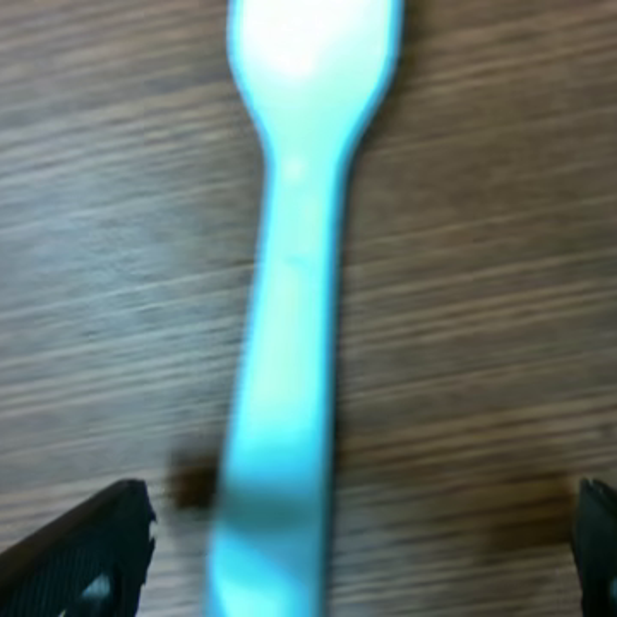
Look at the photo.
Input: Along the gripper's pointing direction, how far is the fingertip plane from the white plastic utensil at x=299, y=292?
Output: 2.0 centimeters ahead.
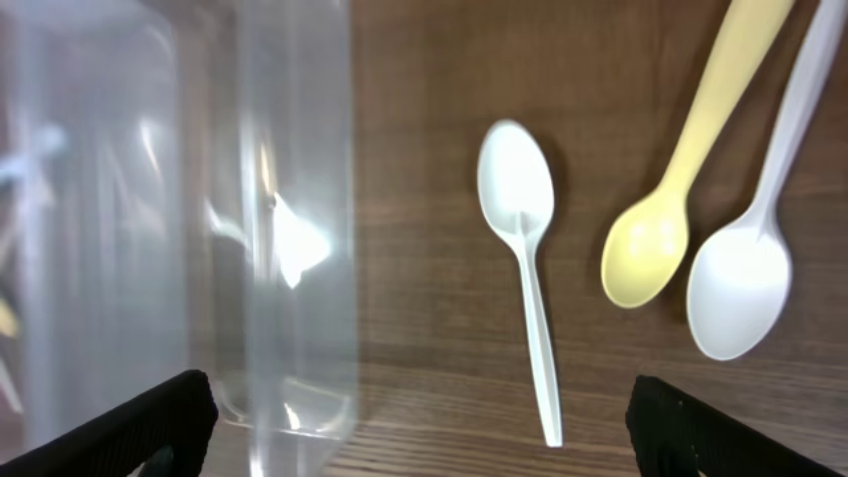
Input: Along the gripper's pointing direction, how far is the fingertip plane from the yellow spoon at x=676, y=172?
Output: 11.7 centimeters ahead.
